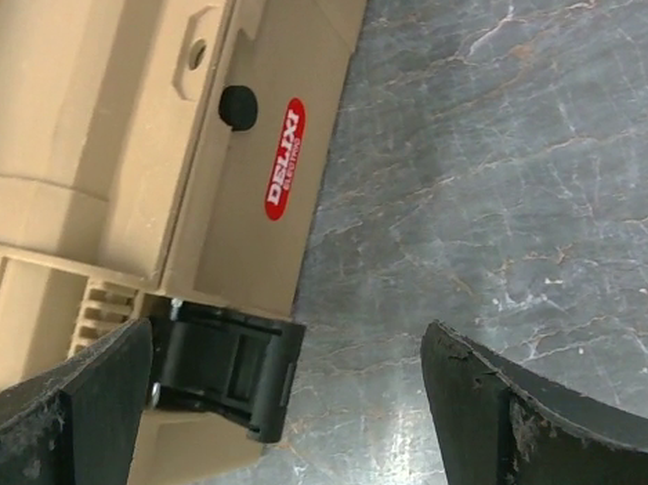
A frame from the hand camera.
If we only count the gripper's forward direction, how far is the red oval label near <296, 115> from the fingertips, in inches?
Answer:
8.0 inches
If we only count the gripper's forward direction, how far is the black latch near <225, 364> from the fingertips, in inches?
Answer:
1.0 inches
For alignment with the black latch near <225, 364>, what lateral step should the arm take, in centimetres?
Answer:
left 2.3 centimetres
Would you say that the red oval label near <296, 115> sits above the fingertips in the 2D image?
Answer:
yes
